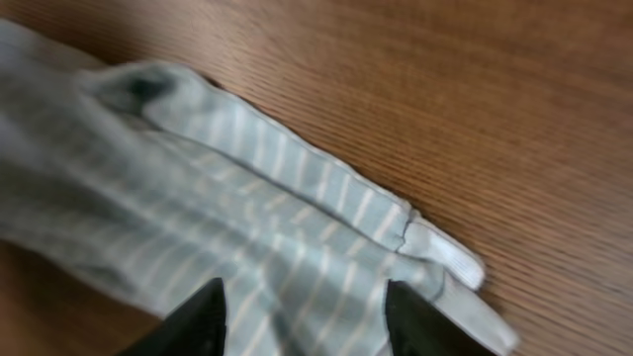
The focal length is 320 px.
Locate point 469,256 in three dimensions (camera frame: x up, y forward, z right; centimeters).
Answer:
(-2.4, 9.7, 4.7)

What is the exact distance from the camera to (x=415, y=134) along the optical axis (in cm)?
9.7

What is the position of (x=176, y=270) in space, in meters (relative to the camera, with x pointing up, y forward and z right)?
(-0.036, 0.123, -0.053)

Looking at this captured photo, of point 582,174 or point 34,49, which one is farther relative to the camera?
point 34,49

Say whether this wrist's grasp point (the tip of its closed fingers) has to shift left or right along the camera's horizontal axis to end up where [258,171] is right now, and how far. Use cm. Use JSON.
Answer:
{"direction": "left", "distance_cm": 1.8}

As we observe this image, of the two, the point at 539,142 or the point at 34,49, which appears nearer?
the point at 539,142

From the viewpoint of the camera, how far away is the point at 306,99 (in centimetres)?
10.4

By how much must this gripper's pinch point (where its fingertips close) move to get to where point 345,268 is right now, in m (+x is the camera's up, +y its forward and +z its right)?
(0.005, 0.009, 0.011)

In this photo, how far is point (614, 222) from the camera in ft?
0.29

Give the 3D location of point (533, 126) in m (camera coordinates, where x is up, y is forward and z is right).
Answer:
(0.014, 0.089, 0.062)

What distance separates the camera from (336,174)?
104 mm

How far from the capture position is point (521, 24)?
86 millimetres

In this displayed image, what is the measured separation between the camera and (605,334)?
9.3 centimetres

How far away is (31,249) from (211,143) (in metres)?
0.10

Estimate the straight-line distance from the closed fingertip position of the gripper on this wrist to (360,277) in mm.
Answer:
18

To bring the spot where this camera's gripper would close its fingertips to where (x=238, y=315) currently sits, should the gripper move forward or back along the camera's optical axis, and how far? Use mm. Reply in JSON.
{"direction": "forward", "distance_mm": 24}

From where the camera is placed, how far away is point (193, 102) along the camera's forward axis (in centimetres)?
11.0

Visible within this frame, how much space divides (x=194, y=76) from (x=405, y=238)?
8.8 cm

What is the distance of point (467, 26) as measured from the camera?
9.0 cm

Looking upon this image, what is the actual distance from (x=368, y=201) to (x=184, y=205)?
0.219 feet

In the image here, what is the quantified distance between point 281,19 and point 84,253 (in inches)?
4.87

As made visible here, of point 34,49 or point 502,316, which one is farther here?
point 34,49

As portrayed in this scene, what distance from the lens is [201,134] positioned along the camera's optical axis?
0.11 metres

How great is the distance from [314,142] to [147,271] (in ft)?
0.28

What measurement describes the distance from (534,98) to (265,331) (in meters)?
0.12
